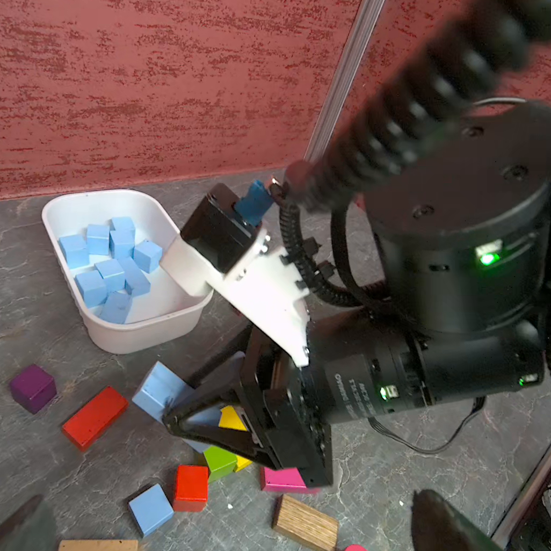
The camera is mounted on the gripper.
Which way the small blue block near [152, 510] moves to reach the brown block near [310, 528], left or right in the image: right.
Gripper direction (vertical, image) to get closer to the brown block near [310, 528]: down.
